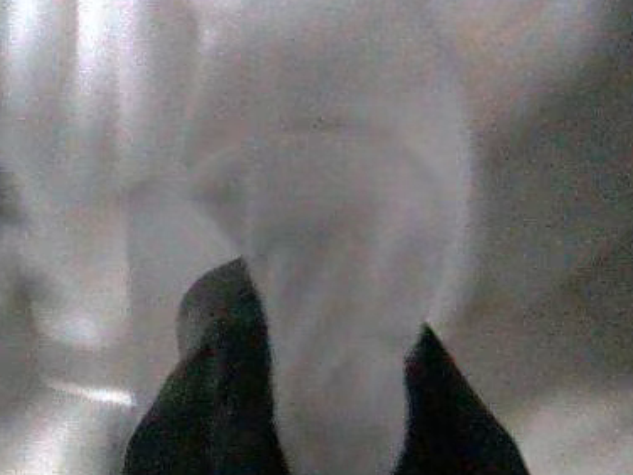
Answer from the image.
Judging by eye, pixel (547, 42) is 69.6 cm from the camera.
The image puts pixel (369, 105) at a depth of 6.3 cm.
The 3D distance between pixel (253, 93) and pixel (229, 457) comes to 3.5 cm.
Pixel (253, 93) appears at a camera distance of 6.8 cm.
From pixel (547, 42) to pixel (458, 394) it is 69.4 cm.
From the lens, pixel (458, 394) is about 6.6 cm away.
